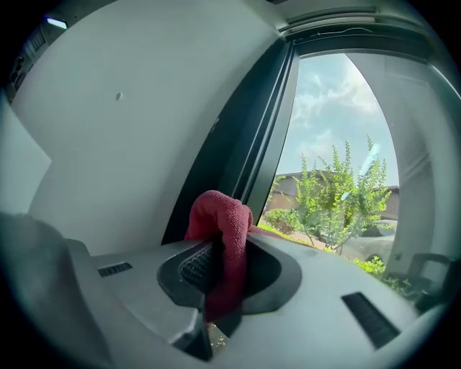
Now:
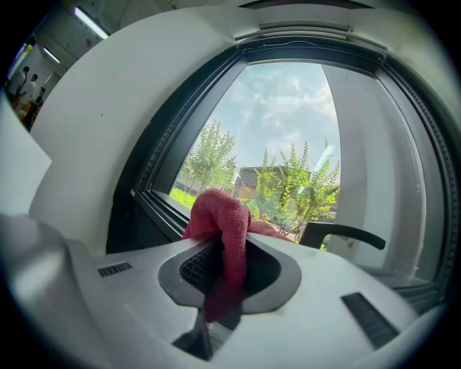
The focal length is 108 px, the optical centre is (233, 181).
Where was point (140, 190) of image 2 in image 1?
hidden
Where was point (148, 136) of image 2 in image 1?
[216, 144]
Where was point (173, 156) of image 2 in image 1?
[261, 179]
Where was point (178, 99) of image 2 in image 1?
[251, 88]
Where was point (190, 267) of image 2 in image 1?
on the gripper
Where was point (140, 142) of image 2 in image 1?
[201, 155]
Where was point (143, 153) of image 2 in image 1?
[210, 176]
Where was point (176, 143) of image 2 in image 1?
[264, 156]
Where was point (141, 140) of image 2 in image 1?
[204, 151]
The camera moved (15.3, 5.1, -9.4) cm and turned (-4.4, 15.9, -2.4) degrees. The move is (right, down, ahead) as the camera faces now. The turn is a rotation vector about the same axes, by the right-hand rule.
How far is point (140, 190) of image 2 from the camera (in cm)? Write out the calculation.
Match in image 1: hidden, so can't triangulate
Depth by eye ≈ 20.3 cm
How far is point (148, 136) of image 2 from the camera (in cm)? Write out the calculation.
Match in image 1: (216, 144)
Lens distortion: too large to triangulate
Depth by eye ≈ 21.8 cm
